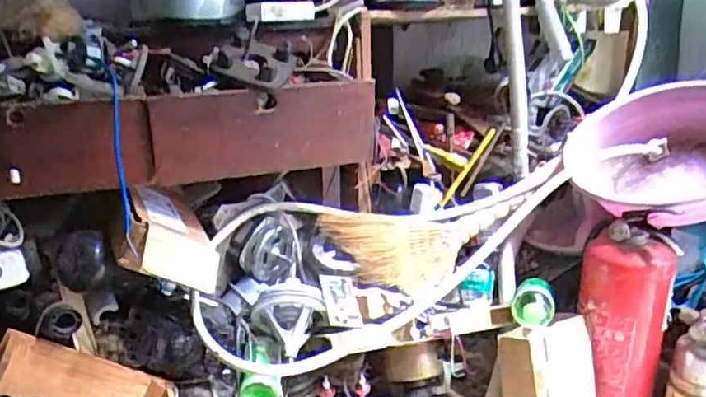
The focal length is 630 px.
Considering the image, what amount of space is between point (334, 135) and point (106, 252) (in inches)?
17.36

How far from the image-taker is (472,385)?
1.211 metres

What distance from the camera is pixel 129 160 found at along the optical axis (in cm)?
99.1

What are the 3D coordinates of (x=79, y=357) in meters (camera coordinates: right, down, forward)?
(-0.464, 0.269, 1.019)

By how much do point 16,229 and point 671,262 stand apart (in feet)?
3.609

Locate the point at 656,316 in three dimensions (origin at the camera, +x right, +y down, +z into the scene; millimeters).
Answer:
(511, 203, 1130)

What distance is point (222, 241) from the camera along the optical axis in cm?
116.5

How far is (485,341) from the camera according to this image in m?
1.229

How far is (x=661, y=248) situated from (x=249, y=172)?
2.339 ft

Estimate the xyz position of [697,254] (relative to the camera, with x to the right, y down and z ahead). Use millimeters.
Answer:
(631, 105, 1243)

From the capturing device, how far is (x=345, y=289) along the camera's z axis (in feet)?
3.817

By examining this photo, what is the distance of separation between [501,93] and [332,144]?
0.542 m

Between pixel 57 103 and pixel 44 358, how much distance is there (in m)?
0.420

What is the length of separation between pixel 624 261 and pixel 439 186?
37.6 centimetres

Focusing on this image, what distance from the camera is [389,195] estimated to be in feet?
4.335

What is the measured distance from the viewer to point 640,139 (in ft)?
4.386

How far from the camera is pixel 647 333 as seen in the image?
1.134m

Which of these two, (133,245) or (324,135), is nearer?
(133,245)

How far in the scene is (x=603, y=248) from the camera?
1.151 m

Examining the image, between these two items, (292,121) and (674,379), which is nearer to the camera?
(292,121)

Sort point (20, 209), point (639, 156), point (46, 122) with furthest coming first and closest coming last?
point (639, 156), point (20, 209), point (46, 122)

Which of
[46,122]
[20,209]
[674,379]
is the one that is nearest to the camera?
[46,122]

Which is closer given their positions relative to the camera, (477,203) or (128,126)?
(128,126)
